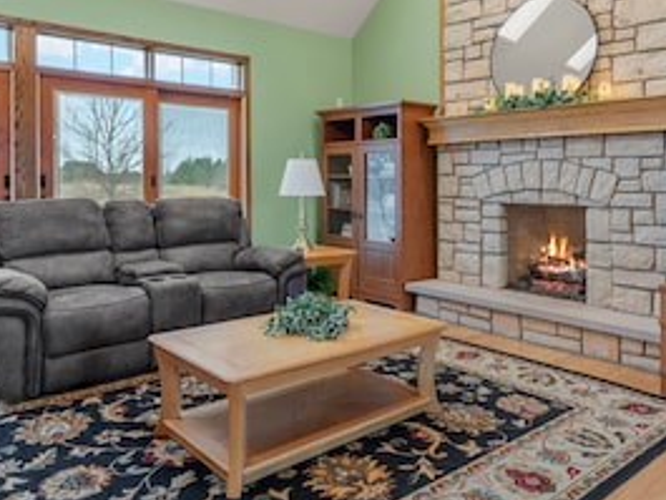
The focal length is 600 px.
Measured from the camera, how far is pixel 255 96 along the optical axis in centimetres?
532

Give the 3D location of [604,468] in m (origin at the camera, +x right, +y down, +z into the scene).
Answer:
(1.05, 0.82, 2.41)

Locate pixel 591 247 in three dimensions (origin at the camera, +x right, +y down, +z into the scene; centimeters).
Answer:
(173, -5, 395)

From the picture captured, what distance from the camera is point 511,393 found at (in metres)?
3.16

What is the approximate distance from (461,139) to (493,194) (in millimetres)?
498

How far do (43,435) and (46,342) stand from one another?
526 millimetres

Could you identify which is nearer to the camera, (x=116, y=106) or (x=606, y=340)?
(x=606, y=340)

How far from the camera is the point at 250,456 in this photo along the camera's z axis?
7.60ft

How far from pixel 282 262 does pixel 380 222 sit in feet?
4.17

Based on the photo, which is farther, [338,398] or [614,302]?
[614,302]

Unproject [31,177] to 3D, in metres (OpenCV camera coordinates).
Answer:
(-2.15, -0.56, 4.30)

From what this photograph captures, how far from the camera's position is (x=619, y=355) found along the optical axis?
11.9ft

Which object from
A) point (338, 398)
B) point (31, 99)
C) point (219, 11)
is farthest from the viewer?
point (219, 11)

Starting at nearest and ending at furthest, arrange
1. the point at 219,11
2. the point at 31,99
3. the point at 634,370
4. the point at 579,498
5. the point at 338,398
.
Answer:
the point at 579,498 → the point at 338,398 → the point at 634,370 → the point at 31,99 → the point at 219,11

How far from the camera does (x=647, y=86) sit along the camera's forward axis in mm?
3602

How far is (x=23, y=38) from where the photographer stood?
161 inches

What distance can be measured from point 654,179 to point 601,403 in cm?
144

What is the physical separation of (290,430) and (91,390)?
1314 millimetres

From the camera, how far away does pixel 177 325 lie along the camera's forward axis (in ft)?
11.8

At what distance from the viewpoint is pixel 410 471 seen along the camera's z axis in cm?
239

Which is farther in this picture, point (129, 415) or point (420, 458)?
point (129, 415)

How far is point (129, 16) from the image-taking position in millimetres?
4500

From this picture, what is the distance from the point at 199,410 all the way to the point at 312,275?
2.92 metres
